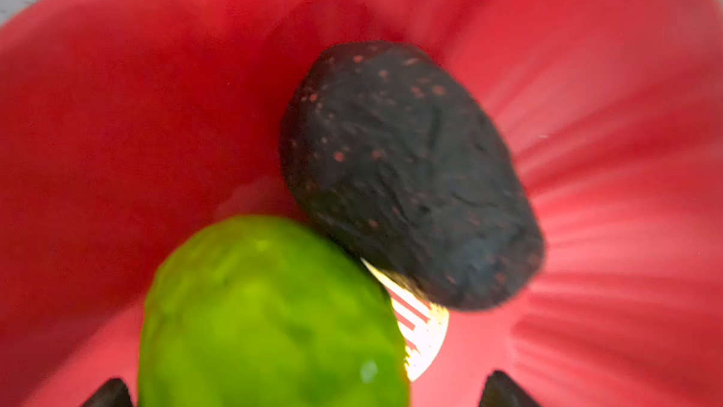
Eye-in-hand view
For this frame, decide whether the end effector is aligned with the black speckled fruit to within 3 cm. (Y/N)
N
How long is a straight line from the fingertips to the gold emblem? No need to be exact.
It's 8 cm.
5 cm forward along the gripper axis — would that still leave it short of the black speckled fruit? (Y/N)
N
